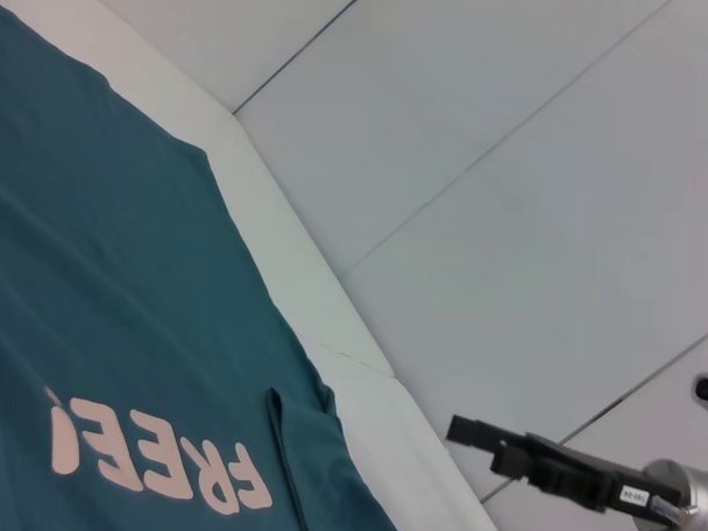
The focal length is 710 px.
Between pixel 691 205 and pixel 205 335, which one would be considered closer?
pixel 205 335

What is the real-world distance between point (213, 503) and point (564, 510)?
59.3 cm

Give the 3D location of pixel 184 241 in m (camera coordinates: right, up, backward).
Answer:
(-0.151, 0.021, -0.630)

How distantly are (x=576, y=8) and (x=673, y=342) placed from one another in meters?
0.489

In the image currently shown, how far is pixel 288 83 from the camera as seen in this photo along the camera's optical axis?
4.010 ft

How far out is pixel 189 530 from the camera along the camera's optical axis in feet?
1.186

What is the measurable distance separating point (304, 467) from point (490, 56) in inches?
29.27

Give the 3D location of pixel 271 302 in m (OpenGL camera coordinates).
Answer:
(-0.084, -0.038, -0.721)

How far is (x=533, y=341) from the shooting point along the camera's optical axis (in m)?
0.927

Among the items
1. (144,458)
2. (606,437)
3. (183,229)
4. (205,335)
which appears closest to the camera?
(144,458)

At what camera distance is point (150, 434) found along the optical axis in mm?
389

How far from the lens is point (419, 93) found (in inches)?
43.25

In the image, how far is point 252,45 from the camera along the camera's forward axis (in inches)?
45.90

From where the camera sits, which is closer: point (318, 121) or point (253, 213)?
point (253, 213)

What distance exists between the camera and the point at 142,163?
0.674 m

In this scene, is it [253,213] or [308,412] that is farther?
[253,213]

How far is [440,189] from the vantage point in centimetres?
104.5

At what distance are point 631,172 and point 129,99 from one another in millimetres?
623

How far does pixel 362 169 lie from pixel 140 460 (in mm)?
798

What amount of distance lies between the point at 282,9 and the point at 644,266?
26.66 inches

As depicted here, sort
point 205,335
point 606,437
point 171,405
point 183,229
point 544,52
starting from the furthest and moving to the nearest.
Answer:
point 544,52, point 606,437, point 183,229, point 205,335, point 171,405

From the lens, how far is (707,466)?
2.647 ft

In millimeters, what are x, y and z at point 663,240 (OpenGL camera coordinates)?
(381, 31, -888)
